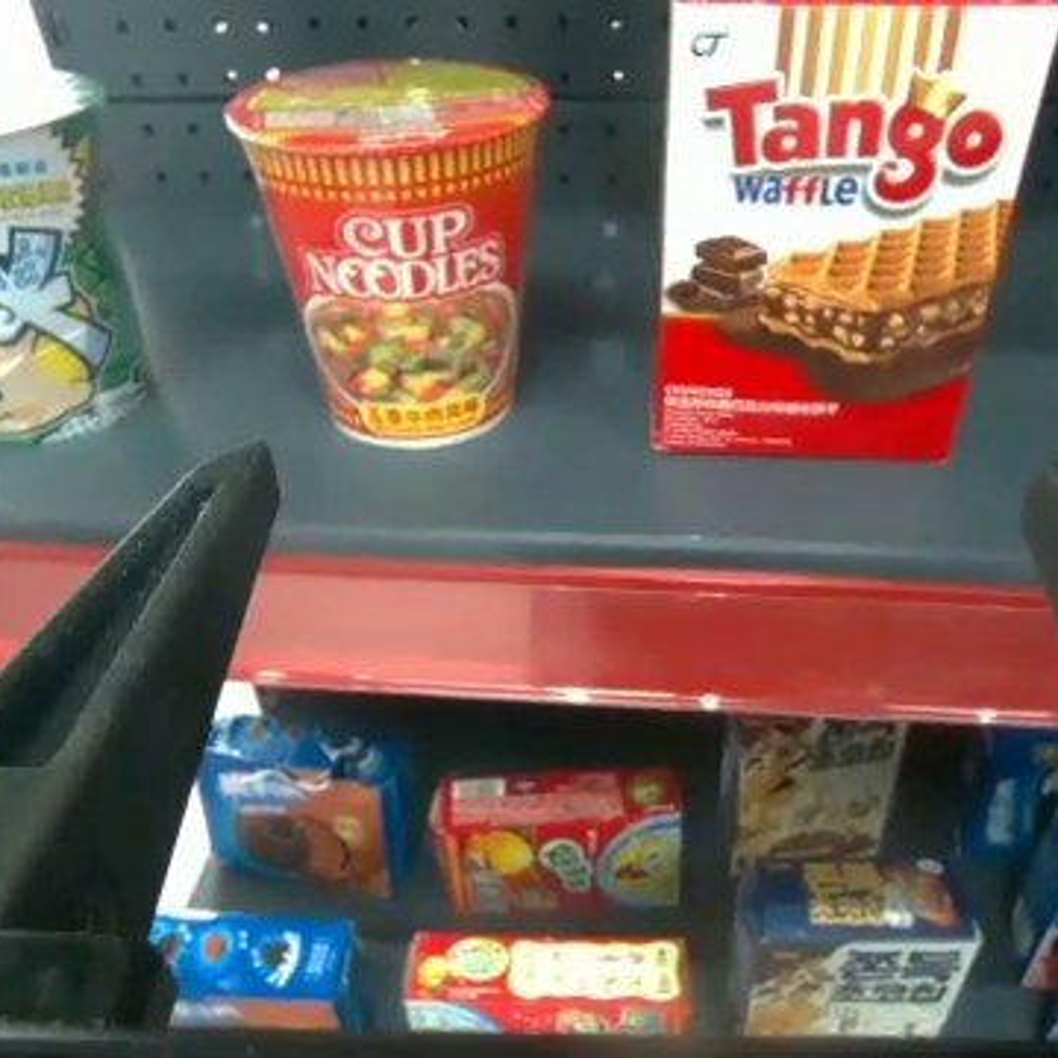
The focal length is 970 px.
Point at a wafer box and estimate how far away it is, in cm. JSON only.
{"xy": [853, 227], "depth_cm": 26.9}
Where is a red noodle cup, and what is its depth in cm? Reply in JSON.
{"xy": [386, 251], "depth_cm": 27.4}
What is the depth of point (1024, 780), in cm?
60.0
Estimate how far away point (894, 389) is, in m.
0.298
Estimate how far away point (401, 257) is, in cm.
27.5
